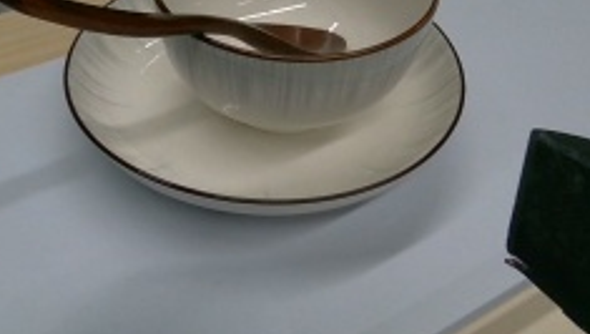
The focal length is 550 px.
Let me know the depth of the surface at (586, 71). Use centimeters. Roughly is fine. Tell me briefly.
Depth: 31 centimetres.
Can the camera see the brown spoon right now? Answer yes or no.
Yes
